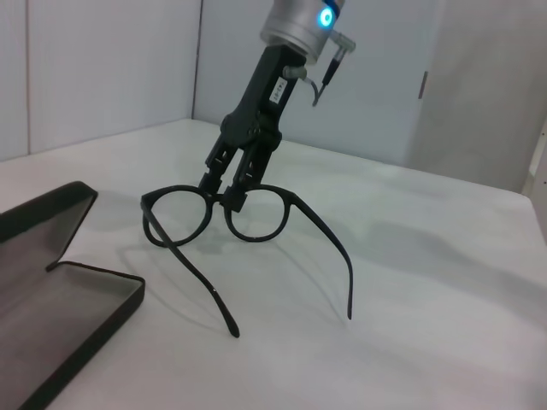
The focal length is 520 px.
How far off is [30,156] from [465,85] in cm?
133.7

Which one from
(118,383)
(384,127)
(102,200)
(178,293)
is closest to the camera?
(118,383)

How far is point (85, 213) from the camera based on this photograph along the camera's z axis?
0.349 m

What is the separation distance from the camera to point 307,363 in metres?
0.333

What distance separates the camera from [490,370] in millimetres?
356

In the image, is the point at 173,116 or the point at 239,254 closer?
the point at 239,254

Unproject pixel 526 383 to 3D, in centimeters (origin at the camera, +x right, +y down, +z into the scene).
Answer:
(17.1, 11.7, 34.8)

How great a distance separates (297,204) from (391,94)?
449 millimetres

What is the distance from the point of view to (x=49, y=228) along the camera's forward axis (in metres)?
0.305

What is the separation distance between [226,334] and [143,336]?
0.055 m

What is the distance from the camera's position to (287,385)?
12.20 inches

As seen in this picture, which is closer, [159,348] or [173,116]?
[159,348]

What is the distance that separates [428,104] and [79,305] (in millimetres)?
1437

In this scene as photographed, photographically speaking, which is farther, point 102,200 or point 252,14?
point 252,14

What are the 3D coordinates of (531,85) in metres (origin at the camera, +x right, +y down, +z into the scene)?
(0.825, -0.383, 1.648)

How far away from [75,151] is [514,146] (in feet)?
4.911

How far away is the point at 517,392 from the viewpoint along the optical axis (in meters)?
0.337

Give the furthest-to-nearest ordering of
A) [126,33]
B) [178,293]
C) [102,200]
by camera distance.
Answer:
[126,33]
[102,200]
[178,293]

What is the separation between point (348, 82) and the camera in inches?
34.12

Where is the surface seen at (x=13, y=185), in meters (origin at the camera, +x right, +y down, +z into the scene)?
(-0.263, -0.023, 0.543)

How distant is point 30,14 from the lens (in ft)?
1.845

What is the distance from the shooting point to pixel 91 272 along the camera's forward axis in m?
0.385

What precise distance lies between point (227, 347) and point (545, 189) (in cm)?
166.2
